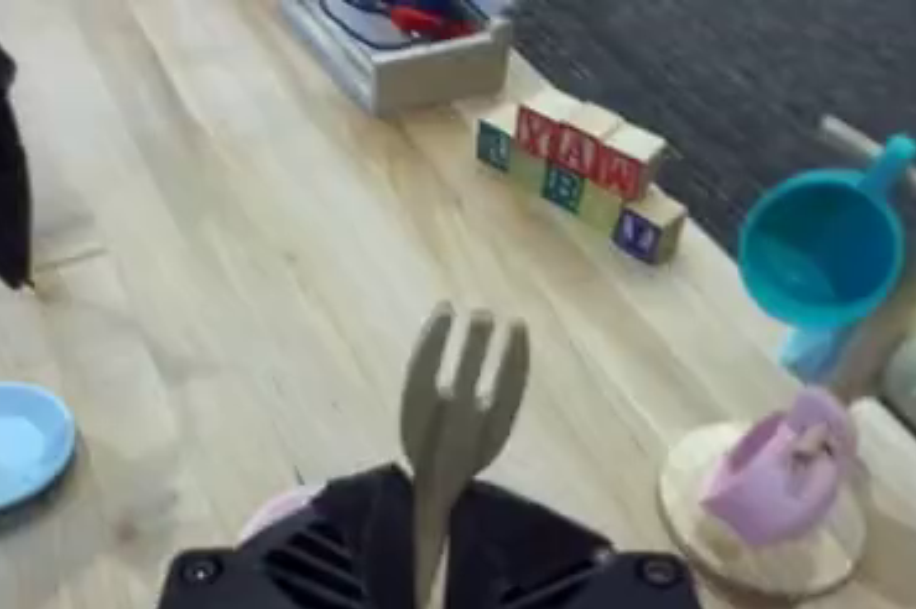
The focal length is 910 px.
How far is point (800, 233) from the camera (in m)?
0.348
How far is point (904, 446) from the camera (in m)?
0.483
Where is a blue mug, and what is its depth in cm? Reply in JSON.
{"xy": [818, 236], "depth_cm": 34.6}
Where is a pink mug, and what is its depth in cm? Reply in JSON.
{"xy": [771, 471], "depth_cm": 35.8}
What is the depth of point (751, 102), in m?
2.378
